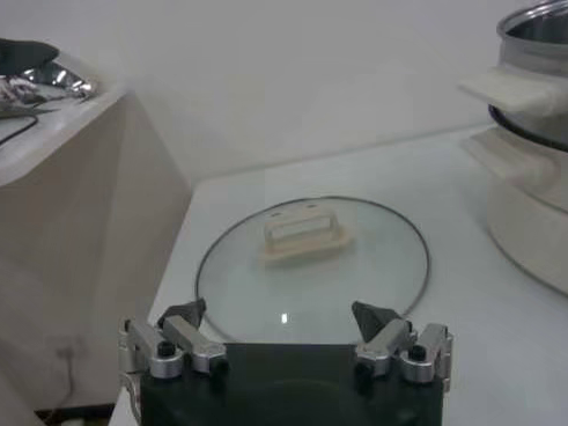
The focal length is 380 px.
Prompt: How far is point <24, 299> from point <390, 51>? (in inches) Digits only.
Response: 38.7

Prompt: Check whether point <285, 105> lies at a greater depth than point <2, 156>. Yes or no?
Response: yes

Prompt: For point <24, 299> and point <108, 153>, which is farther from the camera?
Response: point <24, 299>

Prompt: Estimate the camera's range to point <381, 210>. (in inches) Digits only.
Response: 21.0

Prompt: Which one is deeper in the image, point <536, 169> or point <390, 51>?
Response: point <390, 51>

